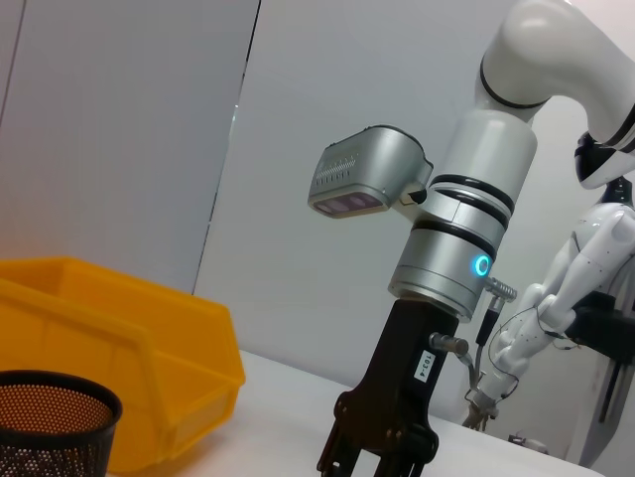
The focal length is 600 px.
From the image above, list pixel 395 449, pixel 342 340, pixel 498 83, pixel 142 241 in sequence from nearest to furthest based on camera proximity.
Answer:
pixel 395 449, pixel 498 83, pixel 142 241, pixel 342 340

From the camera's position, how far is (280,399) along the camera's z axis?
0.705 meters

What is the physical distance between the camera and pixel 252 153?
86.0 centimetres

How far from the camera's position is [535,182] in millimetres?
2500

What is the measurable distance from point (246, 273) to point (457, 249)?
1.577 ft

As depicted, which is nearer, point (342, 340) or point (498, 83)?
point (498, 83)

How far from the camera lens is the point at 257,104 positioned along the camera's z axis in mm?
854

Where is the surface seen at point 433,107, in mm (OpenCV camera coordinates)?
(161, -176, 799)

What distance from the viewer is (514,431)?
94.14 inches

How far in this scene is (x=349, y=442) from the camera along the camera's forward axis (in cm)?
45.1

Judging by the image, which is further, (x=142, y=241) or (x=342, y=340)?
(x=342, y=340)

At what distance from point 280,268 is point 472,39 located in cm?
39.7

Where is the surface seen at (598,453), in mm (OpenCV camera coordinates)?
(924, 683, 1959)

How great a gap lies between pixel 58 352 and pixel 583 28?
1.491ft

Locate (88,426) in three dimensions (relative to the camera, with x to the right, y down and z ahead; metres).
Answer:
(-0.130, 0.109, 0.357)

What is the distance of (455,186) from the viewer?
0.443 m

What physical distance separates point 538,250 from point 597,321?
63.2 cm

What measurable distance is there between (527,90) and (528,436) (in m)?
2.212

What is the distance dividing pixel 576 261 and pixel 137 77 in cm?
156.4

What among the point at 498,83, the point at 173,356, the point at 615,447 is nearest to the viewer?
the point at 498,83

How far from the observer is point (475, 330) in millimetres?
806

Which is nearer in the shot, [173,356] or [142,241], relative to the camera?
[173,356]

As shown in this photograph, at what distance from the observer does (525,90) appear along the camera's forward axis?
18.28 inches
